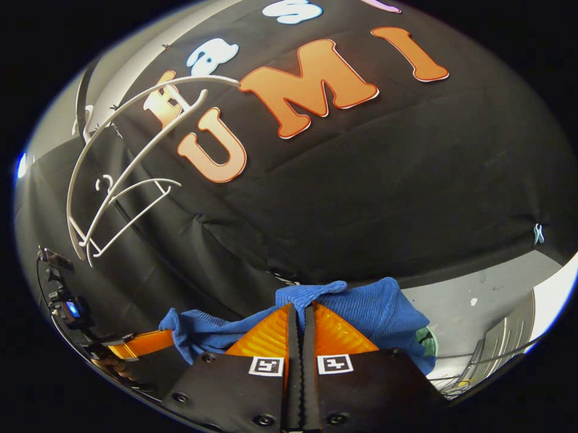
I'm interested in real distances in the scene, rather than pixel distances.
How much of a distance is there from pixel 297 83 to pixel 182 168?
2.058ft

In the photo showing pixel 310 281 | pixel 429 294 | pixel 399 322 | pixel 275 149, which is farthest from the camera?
pixel 310 281

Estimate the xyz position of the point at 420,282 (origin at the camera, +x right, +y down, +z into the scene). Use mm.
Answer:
(752, 430, 871)

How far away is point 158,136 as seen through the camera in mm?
141

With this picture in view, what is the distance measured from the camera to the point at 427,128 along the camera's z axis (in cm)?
45.3

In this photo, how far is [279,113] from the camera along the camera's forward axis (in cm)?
54.7

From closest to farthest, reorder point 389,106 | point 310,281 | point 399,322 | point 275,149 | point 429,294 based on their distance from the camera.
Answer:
point 399,322 < point 389,106 < point 275,149 < point 429,294 < point 310,281

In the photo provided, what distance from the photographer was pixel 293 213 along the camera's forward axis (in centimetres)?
81.3

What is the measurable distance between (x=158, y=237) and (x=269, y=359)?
39.24 inches

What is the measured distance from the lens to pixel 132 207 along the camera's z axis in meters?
0.748

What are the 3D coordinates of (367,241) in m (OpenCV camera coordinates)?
(0.350, 0.126, 0.813)

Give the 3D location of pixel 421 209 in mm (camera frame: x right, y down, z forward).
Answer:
(518, -34, 635)

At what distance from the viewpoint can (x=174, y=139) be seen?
675mm

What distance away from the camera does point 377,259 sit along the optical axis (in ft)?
2.875

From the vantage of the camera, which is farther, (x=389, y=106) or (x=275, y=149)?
(x=275, y=149)

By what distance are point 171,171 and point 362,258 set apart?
3.457 feet

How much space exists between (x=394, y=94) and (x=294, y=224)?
0.707m

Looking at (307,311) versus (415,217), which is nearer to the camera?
(307,311)

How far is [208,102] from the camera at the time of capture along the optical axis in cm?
55.1

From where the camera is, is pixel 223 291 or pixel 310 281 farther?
pixel 310 281

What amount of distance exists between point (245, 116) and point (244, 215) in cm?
50.7

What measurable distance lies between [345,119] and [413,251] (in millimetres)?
719

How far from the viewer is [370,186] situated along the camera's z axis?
0.646 m
